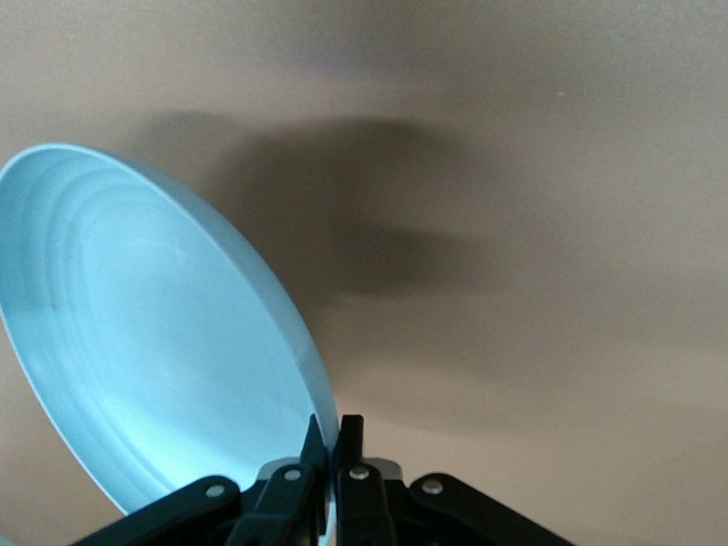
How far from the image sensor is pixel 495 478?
12.15 inches

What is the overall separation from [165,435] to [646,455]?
27.3 cm

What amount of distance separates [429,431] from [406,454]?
34 millimetres

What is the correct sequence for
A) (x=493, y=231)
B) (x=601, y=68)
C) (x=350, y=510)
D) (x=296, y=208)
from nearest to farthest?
(x=350, y=510), (x=601, y=68), (x=493, y=231), (x=296, y=208)

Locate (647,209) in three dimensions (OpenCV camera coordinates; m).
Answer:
(0.120, -0.028, 0.186)

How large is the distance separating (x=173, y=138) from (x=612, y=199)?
0.712 feet

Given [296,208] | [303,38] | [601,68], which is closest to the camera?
[601,68]

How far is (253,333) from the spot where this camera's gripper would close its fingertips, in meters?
0.051

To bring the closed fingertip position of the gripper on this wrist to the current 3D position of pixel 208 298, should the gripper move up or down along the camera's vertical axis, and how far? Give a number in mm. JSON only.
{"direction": "up", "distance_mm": 50}

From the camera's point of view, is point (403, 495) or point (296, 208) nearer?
point (403, 495)

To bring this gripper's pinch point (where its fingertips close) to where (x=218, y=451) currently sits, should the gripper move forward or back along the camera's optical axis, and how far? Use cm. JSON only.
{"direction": "forward", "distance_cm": 4.8}

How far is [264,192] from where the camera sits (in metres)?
0.235

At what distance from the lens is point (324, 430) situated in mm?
138

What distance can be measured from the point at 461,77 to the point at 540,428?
210mm

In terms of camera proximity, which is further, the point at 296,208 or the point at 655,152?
the point at 296,208

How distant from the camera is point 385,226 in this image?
0.226 m

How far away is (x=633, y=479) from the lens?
27.2 centimetres

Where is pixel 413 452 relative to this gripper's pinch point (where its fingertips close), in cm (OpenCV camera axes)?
(4.4, 6.8, 15.3)

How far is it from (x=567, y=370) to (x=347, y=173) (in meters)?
0.160

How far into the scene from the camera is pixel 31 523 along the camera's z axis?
0.639 meters

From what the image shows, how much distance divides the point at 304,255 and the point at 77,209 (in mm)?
111

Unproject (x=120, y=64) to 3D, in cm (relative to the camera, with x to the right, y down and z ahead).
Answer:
(-12.4, -10.6, 21.8)

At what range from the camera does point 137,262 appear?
18.3 centimetres

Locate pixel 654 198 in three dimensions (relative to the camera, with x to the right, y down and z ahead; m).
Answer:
(0.121, -0.032, 0.183)

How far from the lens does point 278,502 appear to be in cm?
10.4

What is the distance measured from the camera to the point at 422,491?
0.350 feet

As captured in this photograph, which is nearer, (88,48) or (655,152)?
(655,152)
